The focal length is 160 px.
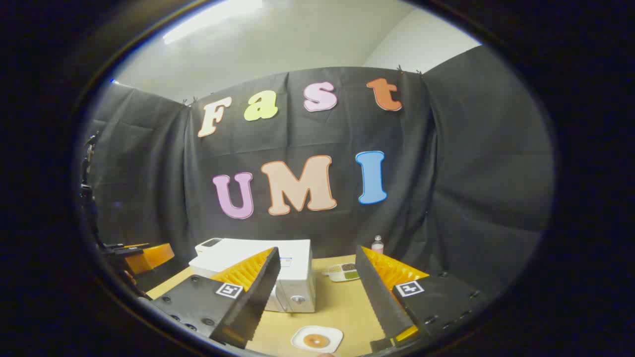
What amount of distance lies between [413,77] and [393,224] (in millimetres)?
1140

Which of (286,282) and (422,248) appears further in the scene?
(422,248)

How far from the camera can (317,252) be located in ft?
2.65

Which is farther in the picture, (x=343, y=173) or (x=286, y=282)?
(x=343, y=173)

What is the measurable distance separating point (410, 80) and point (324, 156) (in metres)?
0.89

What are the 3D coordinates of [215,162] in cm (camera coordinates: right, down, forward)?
(-62.5, -13.6, 81.4)

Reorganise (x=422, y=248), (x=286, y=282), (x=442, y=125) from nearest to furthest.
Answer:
(x=286, y=282) → (x=442, y=125) → (x=422, y=248)

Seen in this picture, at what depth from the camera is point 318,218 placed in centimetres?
79.9

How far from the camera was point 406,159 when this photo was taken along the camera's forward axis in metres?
0.77

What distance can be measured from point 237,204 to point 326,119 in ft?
2.39

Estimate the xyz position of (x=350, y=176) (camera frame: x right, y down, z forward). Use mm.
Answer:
(166, -35, 783)

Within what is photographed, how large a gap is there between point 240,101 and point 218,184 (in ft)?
1.97

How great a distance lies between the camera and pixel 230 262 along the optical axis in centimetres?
41.7

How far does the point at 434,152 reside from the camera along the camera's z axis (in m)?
0.74

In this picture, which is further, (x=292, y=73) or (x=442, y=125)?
(x=292, y=73)

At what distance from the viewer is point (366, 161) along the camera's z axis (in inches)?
30.44

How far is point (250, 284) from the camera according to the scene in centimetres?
7.6

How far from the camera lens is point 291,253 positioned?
50.1cm

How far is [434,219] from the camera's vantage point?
28.56 inches

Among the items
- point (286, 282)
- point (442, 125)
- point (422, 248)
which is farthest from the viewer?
point (422, 248)

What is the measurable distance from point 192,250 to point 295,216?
0.96m

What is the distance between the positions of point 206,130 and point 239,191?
541 millimetres

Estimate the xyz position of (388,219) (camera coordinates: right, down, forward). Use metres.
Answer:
(0.383, 0.229, 0.784)
